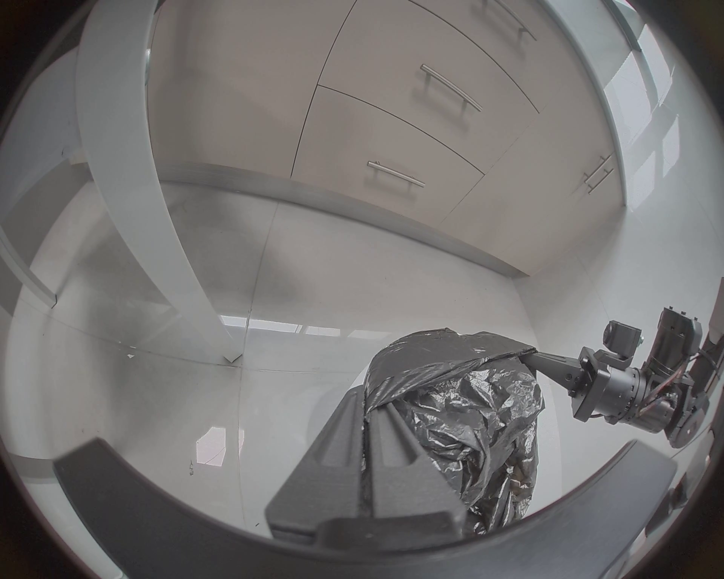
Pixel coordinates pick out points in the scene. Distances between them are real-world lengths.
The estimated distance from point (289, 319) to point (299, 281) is 95 mm.
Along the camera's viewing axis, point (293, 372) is 326 mm out.
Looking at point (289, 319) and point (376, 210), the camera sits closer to point (289, 319).
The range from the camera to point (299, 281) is 427 mm.
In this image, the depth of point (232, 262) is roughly 375 mm.
